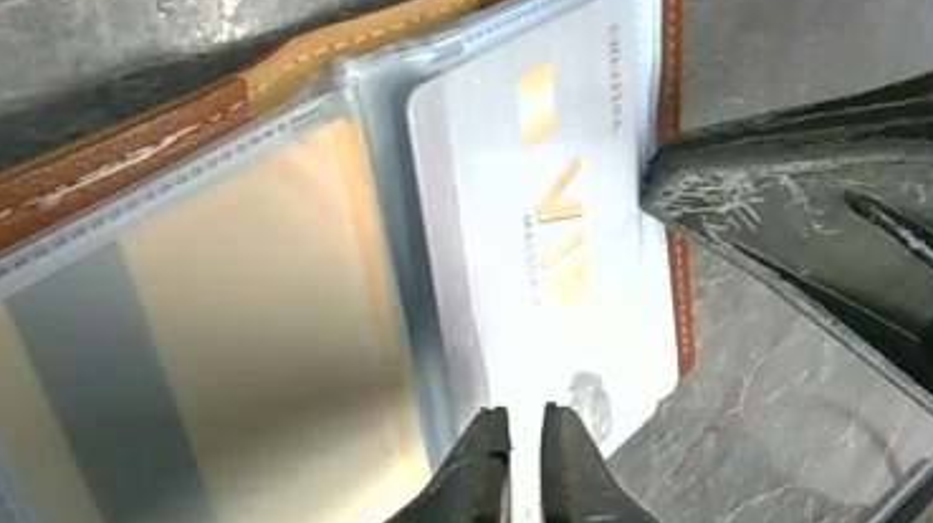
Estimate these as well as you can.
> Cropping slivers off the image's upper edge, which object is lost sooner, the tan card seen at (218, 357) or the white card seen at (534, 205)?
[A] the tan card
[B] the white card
B
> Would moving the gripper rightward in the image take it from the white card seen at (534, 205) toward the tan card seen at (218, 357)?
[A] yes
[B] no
B
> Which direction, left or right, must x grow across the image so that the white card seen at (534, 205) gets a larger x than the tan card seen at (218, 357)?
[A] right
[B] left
A
